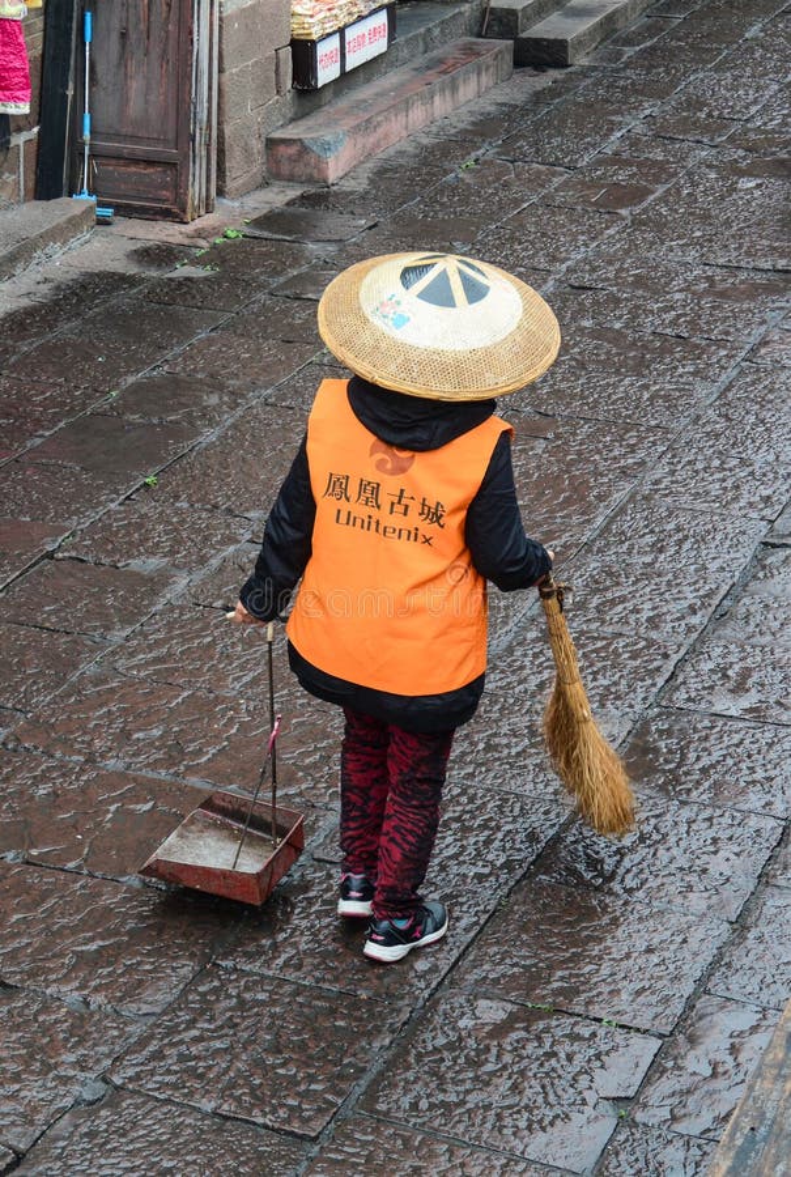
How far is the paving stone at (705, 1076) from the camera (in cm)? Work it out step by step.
Opposite edges: (740, 1001), (674, 1132)
Actual size ≈ 28.9 cm
Size in pixels = √((740 - 674)² + (1132 - 1001)²) = 147 px
Focal length ≈ 3190 px
Depth = focal length × actual size / size in pixels = 3190 × 28.9 / 147 = 627.1 cm
